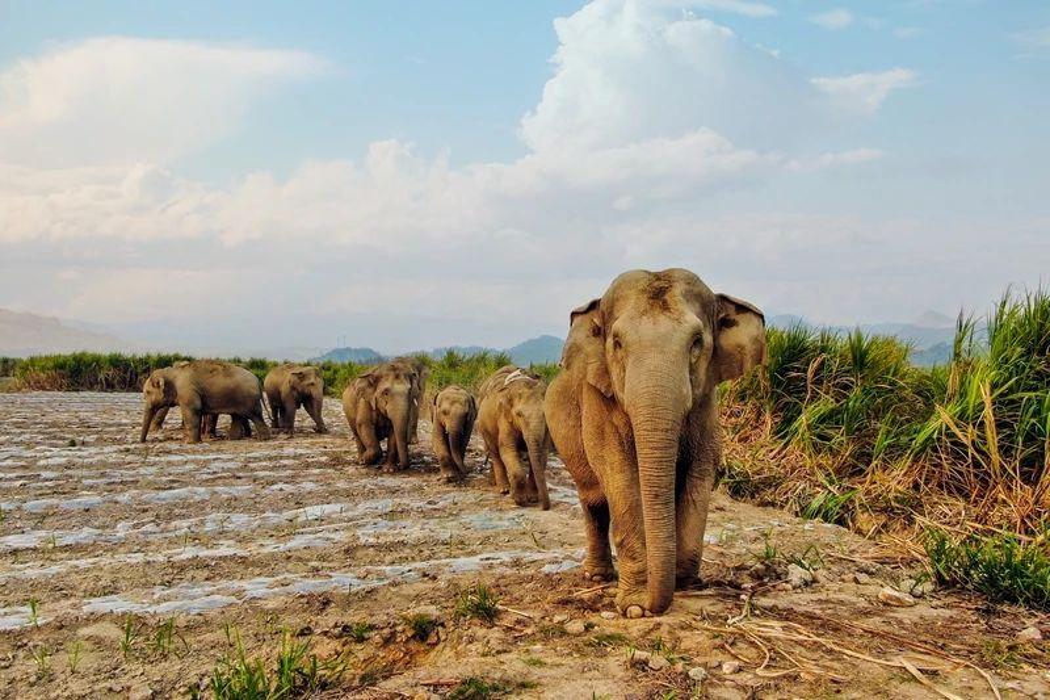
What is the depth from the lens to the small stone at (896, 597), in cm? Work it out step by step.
Edge pixels: (878, 592), (914, 605)
True span across the view ≈ 26.0 cm
Apparent span = √((914 - 878)² + (605 - 592)²) = 38 px
Focal length ≈ 870 px
Depth = focal length × true span / apparent span = 870 × 26.0 / 38 = 595.3 cm
